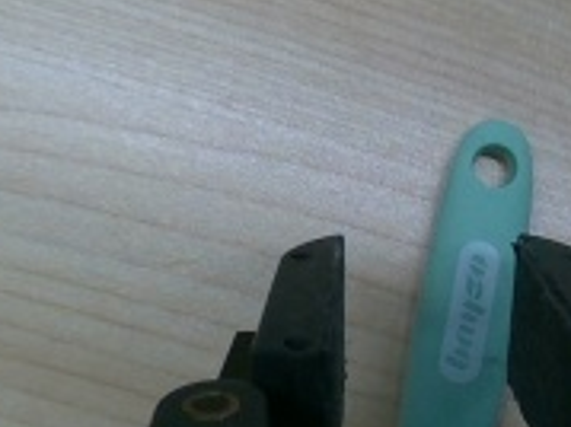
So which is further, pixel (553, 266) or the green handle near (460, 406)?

The green handle near (460, 406).

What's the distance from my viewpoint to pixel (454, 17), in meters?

0.130 m.

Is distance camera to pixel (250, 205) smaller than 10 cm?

No.

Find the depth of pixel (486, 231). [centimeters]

11.8 cm.

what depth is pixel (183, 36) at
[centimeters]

13.6 cm.

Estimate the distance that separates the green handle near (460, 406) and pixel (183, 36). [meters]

0.086 m.

